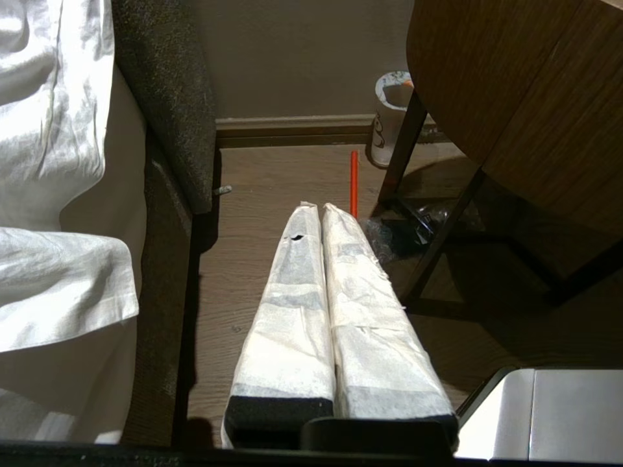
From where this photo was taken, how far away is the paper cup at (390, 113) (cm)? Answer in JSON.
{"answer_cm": 82.2}

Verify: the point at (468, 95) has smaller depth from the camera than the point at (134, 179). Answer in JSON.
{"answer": true}

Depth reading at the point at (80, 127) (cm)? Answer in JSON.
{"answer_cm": 27.9}

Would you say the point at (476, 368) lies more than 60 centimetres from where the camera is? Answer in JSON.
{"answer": true}

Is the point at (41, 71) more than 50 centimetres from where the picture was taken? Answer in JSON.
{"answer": false}

